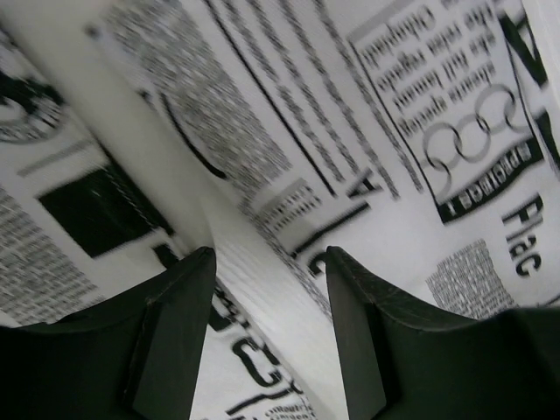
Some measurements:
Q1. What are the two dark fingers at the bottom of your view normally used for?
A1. They are used for gripping and picking up objects.

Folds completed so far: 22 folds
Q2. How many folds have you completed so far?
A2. 22 folds

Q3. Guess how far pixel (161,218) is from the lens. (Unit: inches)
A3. 5.4 in

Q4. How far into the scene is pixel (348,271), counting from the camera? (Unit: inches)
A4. 4.3 in

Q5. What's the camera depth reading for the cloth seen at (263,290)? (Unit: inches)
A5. 6.3 in

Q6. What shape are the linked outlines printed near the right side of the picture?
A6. They are round rings.

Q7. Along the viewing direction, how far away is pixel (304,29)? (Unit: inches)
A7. 4.7 in

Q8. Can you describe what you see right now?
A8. Your two dark gripper fingers are over pale material printed with black text and graphics in a newspaper style, with a plain pale fold or strip running diagonally across it.

